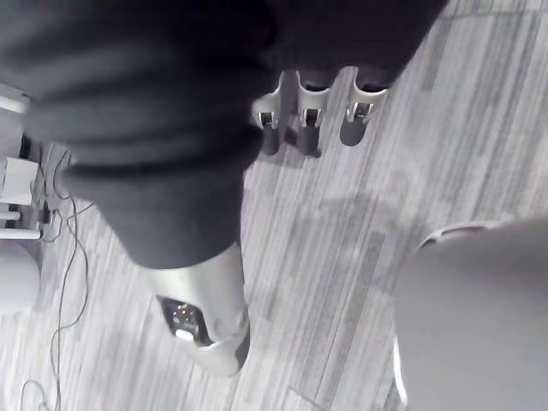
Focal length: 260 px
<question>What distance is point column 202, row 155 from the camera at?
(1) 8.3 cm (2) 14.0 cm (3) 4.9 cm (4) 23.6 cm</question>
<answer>(3) 4.9 cm</answer>
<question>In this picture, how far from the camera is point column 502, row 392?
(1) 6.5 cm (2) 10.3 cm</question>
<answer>(2) 10.3 cm</answer>
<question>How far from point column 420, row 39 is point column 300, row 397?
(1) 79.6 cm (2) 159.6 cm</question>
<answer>(1) 79.6 cm</answer>
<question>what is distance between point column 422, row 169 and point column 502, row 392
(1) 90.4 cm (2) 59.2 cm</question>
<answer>(2) 59.2 cm</answer>
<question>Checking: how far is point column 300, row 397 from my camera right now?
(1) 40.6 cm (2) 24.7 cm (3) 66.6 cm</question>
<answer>(3) 66.6 cm</answer>
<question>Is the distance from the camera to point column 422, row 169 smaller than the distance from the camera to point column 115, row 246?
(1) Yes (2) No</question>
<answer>(1) Yes</answer>
